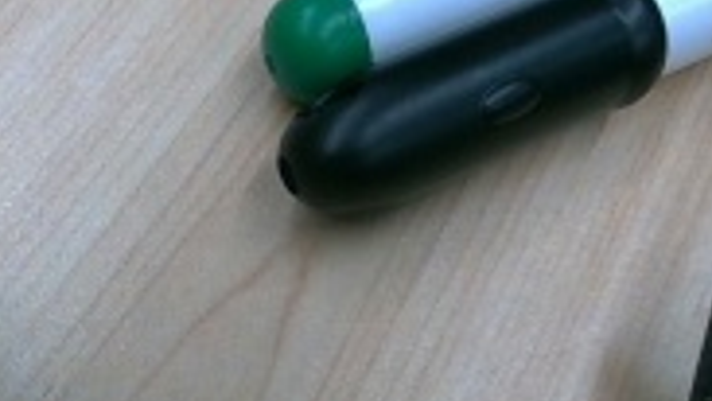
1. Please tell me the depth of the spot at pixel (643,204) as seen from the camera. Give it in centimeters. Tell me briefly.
About 11.5 cm from the camera.
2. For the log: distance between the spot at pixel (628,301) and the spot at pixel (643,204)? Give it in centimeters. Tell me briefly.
I'd say 1.4 cm.
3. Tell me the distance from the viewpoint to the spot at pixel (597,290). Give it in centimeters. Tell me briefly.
Looks like 10.8 cm.
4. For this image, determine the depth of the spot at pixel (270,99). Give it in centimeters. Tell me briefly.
It's 11.5 cm away.
